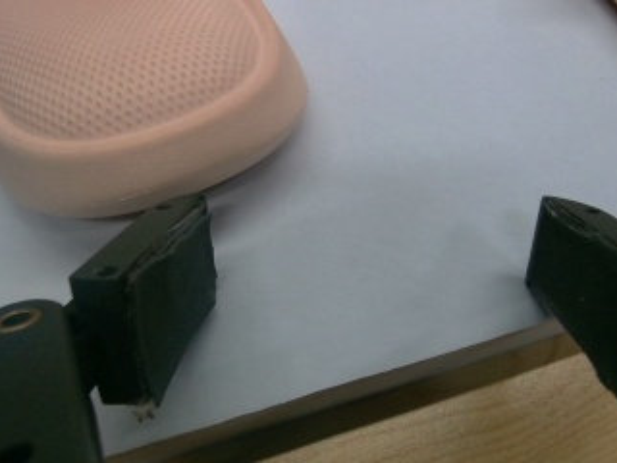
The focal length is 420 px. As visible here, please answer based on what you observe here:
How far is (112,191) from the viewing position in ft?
0.37

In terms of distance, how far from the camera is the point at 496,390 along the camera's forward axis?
0.293 feet

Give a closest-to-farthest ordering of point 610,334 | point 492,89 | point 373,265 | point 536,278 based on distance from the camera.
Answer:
point 610,334 → point 536,278 → point 373,265 → point 492,89

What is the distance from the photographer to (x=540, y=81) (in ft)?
0.48

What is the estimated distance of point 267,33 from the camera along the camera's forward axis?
0.395 feet

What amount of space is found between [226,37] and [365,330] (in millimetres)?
87

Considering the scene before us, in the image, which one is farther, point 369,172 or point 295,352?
point 369,172

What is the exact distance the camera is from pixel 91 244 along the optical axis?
11.3 centimetres

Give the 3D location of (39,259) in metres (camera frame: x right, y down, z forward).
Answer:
(-0.068, 0.007, 0.112)

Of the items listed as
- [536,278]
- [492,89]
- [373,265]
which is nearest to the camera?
[536,278]

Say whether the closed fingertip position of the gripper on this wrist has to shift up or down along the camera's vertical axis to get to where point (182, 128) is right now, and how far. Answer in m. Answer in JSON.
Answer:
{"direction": "up", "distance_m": 0.021}

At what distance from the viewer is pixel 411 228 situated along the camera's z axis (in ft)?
0.39

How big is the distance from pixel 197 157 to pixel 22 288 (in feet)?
0.18

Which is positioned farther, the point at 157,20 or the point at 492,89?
the point at 492,89

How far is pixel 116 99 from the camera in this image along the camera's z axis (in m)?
0.11

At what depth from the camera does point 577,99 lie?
0.14m

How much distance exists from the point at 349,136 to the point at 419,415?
8.7 centimetres

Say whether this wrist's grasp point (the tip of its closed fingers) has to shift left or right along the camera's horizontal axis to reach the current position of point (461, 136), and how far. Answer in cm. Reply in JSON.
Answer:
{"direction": "right", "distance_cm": 3.7}

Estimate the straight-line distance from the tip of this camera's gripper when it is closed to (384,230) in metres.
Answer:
0.02

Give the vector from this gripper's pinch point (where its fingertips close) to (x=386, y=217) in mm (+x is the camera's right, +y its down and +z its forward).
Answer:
(9, 0, 16)

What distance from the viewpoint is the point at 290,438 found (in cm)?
8.9

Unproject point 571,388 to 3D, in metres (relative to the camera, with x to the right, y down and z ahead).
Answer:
(0.059, 0.035, 0.088)

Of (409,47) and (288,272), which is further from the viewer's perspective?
(409,47)

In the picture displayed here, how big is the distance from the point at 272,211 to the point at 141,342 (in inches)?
2.39

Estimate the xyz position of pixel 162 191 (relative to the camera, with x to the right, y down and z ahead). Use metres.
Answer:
(-0.038, -0.011, 0.115)

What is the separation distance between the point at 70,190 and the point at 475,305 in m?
0.10

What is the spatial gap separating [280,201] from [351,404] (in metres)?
0.06
